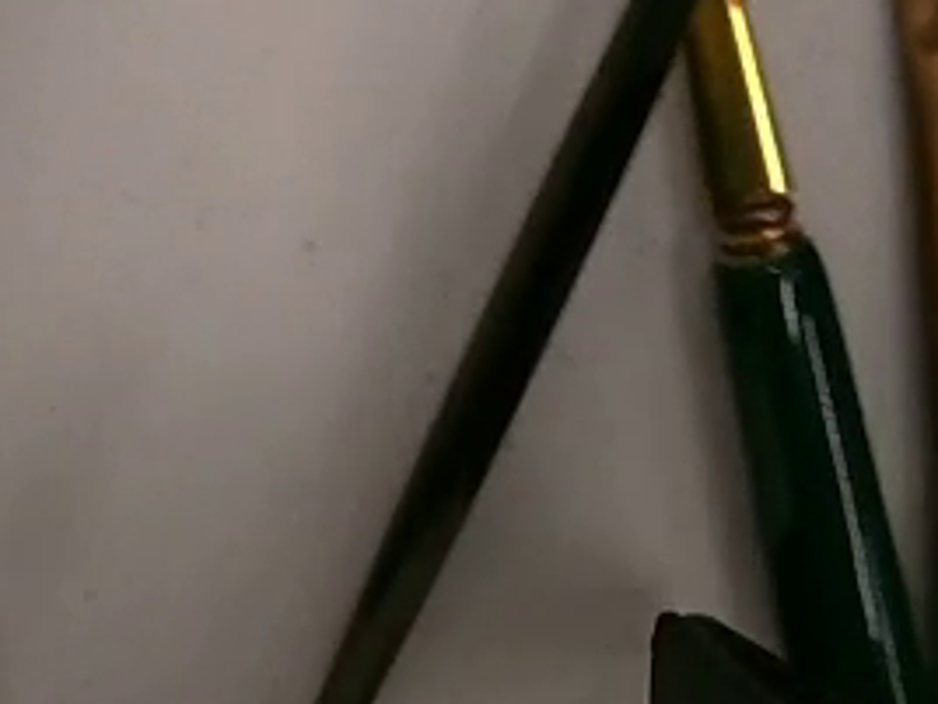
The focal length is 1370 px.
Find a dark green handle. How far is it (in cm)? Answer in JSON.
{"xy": [813, 485], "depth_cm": 13.6}
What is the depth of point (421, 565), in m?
0.15
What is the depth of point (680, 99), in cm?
12.7
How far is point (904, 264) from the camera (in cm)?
13.1
